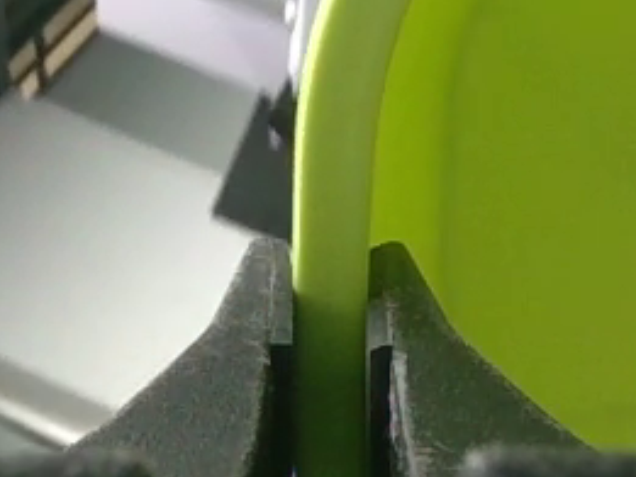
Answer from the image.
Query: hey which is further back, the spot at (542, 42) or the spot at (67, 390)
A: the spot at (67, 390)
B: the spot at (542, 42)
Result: A
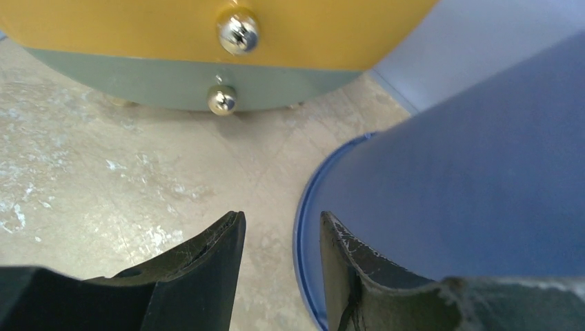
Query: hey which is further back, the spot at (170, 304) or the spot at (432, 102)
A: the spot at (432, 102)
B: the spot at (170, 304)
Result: A
